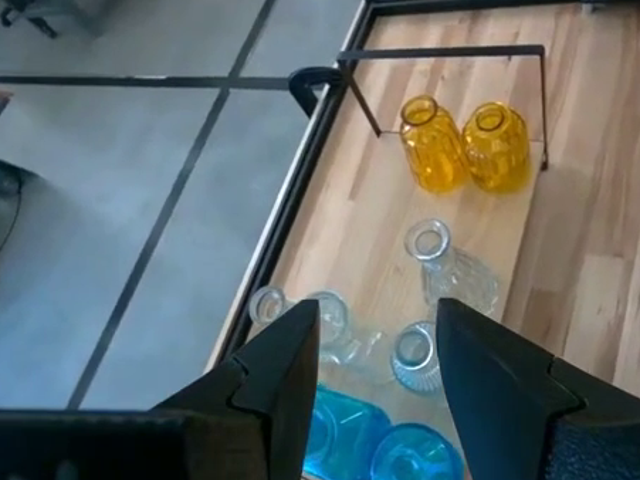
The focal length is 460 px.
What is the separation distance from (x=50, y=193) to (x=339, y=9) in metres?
1.832

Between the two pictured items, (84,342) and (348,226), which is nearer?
(348,226)

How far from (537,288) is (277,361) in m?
0.457

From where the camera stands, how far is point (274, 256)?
0.627 meters

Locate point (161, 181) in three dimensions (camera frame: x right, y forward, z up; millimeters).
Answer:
(-750, 2209, 279)

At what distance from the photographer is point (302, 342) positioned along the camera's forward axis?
0.081 meters

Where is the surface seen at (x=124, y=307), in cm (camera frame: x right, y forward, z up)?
(-82.2, 196.6, -28.3)

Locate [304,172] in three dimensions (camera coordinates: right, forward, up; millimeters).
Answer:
(-22, 659, 96)

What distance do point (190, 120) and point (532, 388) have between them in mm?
2422

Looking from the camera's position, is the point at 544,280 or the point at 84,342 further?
the point at 84,342

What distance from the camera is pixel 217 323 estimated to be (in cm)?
171.5

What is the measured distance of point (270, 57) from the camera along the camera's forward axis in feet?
7.365

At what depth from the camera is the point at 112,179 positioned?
2385 millimetres

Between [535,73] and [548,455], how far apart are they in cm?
61.3

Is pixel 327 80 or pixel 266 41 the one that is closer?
pixel 327 80

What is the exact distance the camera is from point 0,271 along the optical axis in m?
2.476

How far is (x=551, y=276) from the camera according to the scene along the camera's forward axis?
0.464m

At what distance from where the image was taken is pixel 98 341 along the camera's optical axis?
1950mm

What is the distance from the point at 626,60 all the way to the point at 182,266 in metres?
1.703

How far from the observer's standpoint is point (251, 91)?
2.193 metres

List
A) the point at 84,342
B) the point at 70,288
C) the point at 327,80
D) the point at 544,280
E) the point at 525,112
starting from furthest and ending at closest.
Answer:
the point at 70,288 > the point at 84,342 > the point at 327,80 > the point at 525,112 > the point at 544,280

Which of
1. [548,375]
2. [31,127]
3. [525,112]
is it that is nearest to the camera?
[548,375]

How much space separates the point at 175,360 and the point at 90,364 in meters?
0.448
